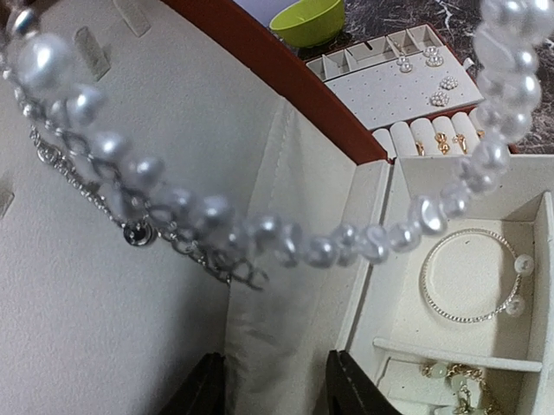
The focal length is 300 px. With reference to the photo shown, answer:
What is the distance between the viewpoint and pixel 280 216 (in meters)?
0.105

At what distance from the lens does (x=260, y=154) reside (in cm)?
10.5

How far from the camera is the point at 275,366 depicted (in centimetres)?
9.2

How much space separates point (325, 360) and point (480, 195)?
11.8cm

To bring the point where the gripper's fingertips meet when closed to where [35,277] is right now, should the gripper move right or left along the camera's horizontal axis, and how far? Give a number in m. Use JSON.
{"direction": "left", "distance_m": 0.058}

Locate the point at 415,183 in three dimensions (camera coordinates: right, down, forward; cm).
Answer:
(7.8, -1.3, 14.5)

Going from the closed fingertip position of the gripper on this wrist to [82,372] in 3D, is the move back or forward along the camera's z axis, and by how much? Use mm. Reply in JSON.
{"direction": "back", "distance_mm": 35}

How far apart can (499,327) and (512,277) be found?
2.8cm

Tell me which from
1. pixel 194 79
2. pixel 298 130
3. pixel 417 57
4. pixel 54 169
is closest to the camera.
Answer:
pixel 54 169

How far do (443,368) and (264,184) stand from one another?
126 millimetres

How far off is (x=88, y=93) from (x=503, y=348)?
205 millimetres

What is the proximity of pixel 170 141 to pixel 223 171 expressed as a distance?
0.066 feet

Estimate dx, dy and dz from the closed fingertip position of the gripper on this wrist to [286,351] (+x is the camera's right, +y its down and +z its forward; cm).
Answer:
(0.3, -0.4, 0.3)

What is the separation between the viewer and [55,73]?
0.199 ft

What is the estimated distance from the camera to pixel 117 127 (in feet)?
0.237

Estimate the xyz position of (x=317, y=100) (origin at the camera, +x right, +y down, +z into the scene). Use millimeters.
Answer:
(20, -46, 121)

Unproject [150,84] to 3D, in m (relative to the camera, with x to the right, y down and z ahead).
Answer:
(-0.036, -0.038, 0.080)

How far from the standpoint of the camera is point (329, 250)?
4.61 inches

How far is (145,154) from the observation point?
7.7 cm

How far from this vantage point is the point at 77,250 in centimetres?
6.2

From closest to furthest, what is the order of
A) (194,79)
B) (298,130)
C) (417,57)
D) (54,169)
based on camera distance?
(54,169), (194,79), (298,130), (417,57)

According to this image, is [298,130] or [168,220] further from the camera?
[298,130]

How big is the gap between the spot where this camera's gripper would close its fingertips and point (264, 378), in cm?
0.6

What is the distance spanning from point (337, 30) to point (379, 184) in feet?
1.042

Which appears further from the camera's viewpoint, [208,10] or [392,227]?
[392,227]

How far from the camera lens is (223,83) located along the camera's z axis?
3.92 inches

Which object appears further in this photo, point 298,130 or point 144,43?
point 298,130
